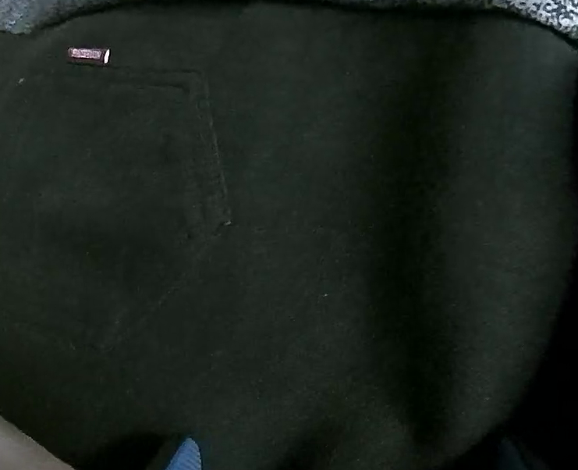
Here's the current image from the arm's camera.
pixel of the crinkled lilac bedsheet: not found
distance camera to the small red tag: 16.5 cm
point (274, 424) camera depth: 11.3 cm
pixel of the black pants: (358, 292)
